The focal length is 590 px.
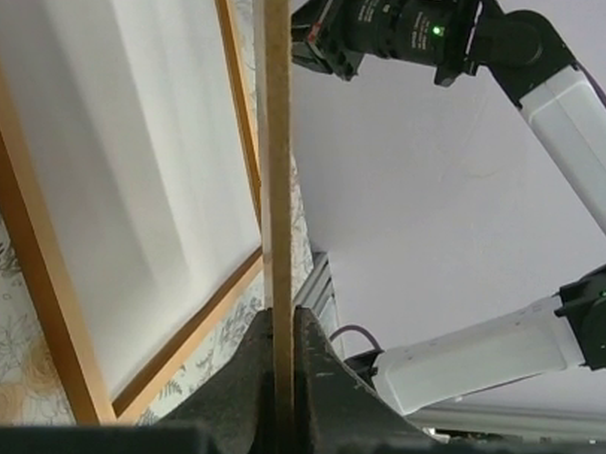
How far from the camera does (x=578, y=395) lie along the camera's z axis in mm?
882

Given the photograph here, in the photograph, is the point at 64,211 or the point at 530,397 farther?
the point at 530,397

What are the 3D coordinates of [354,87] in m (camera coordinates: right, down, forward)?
(0.068, -0.185, 0.782)

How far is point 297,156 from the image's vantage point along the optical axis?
83.8cm

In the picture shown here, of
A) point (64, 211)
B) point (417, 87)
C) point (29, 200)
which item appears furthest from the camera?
point (417, 87)

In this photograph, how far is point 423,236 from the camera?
2.804ft

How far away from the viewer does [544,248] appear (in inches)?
31.66

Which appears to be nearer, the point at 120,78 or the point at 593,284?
the point at 120,78

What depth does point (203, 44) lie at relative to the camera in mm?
570

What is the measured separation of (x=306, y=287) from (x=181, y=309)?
332 millimetres

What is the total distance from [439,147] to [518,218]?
0.146 meters

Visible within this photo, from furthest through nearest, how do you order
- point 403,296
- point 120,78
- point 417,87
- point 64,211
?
1. point 403,296
2. point 417,87
3. point 120,78
4. point 64,211

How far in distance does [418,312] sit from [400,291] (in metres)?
0.044

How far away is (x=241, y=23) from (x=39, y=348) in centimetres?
43.1

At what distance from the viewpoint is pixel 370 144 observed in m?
0.816

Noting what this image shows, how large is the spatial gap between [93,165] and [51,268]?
93 millimetres

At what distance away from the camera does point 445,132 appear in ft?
2.585

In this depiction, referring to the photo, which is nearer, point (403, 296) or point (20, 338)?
point (20, 338)

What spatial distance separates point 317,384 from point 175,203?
1.436 ft

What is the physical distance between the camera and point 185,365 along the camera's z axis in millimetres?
520

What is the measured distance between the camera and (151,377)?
0.446 metres

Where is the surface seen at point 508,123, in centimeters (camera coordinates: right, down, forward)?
(26.5, -13.4, 76.1)

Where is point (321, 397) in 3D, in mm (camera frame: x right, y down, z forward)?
(3, 25, 87)
